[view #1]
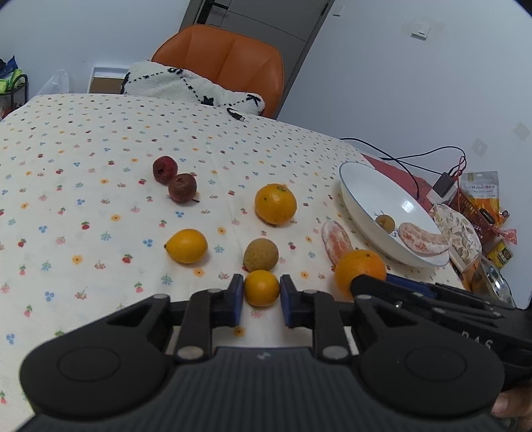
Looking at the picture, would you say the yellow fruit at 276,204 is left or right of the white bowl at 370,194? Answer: Left.
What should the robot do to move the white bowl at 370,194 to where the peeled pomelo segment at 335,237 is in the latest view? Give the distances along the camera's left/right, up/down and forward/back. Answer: 4.1 inches left, 2.4 inches down, 5.6 inches back.
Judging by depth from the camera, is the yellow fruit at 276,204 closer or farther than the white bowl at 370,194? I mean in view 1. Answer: Closer.
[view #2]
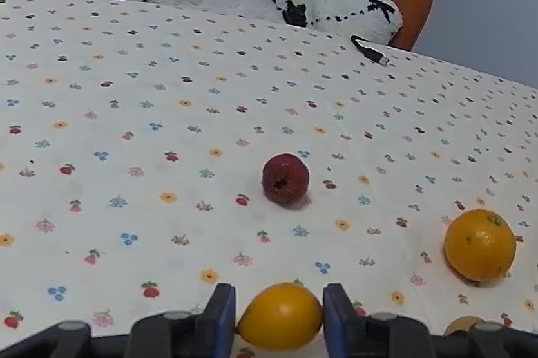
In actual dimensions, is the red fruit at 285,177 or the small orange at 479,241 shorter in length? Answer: The red fruit.
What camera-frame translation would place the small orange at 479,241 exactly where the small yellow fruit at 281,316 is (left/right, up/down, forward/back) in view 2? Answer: 4.0 inches left, 0.5 inches down, 3.2 inches back.
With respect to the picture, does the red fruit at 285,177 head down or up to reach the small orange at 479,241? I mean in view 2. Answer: Down.
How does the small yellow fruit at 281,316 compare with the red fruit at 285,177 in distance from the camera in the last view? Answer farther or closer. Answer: Closer.
